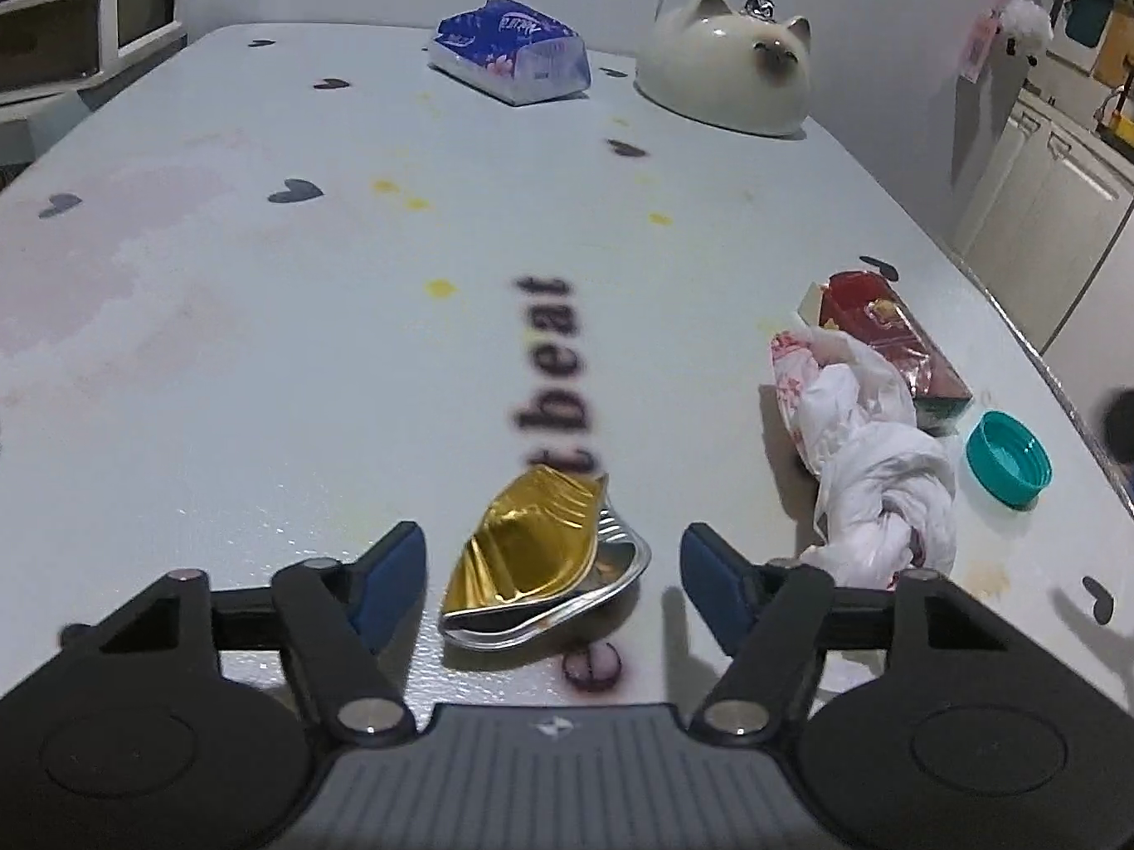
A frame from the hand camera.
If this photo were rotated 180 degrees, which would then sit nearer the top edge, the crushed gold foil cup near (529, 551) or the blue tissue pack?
the crushed gold foil cup

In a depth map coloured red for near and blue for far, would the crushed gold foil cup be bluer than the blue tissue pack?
no

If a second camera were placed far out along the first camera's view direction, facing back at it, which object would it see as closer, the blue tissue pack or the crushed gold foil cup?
the blue tissue pack

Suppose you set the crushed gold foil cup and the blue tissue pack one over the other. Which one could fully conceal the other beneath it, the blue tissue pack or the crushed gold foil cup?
the blue tissue pack

